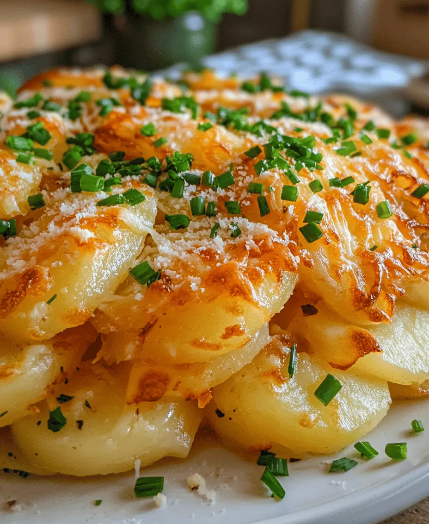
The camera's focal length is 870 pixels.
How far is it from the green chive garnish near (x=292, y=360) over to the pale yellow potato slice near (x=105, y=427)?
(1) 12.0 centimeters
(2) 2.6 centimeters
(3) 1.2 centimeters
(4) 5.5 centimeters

4

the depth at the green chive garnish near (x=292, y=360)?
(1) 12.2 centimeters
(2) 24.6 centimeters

2

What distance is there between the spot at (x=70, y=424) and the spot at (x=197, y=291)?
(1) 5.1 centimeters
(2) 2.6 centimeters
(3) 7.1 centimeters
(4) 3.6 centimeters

1

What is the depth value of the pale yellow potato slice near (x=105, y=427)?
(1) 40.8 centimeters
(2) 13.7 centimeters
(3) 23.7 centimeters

3

